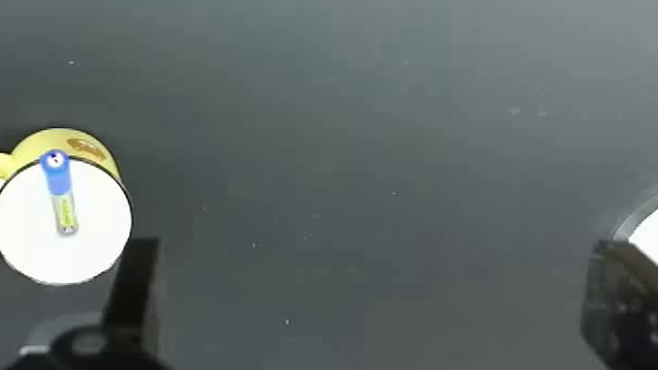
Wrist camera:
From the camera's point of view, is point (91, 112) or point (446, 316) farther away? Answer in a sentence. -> Of the pair point (446, 316) and point (91, 112), the one farther out is point (446, 316).
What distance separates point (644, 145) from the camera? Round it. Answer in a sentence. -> The depth of point (644, 145) is 76cm.
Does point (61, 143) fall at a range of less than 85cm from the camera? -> Yes
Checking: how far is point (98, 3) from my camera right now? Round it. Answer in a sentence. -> Point (98, 3) appears at a camera distance of 55cm.
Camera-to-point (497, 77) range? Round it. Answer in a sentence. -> Point (497, 77) is at a depth of 69cm.
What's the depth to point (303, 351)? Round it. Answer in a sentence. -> The z-distance from the camera to point (303, 351) is 72cm.
